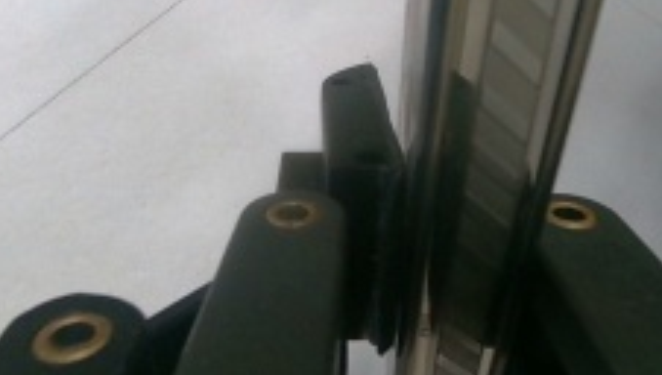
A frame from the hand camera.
(1) Relative to the camera, is point <186, 162> nearer than point <505, 268>?
A) Yes B) No
Solution: B
(2) So how far away from us is the case @ <493, 118> in this picture?
A) 10.2 cm B) 6.2 cm C) 17.0 cm D) 28.3 cm
Solution: B
(3) How far away does point <531, 19> sit from the point where this was shot?
A) 2.9 cm B) 5.6 cm C) 20.3 cm D) 10.7 cm
Solution: B
(4) What depth would a depth sensor at the camera report for point <109, 136>?
A) 9.7 cm B) 18.3 cm
Solution: B
(5) quick check: point <631, 186> or point <391, 279> closer to cam?
A) point <391, 279> B) point <631, 186>
Solution: A
(6) Kindly provide the distance between point <186, 162> and the case @ <493, 118>.
A) 13.5 cm B) 28.7 cm
Solution: A
